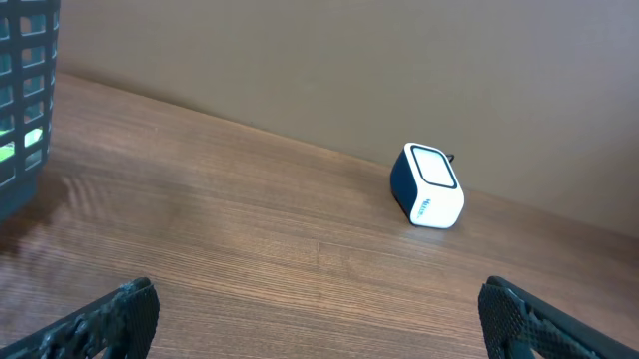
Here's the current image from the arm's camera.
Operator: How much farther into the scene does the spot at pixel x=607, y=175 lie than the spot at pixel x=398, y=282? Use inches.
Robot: around 12.4 inches
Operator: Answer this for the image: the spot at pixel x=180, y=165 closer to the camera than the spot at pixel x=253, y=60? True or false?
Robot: true
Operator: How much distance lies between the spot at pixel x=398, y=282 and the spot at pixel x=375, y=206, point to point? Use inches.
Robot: around 6.0 inches
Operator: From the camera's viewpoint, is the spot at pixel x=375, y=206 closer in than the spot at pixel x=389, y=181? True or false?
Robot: true
